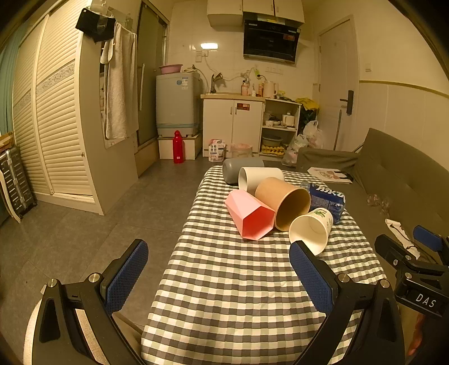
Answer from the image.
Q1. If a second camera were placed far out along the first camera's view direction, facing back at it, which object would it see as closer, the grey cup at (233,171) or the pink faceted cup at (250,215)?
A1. The grey cup

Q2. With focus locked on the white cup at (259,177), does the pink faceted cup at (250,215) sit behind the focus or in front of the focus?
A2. In front of the focus

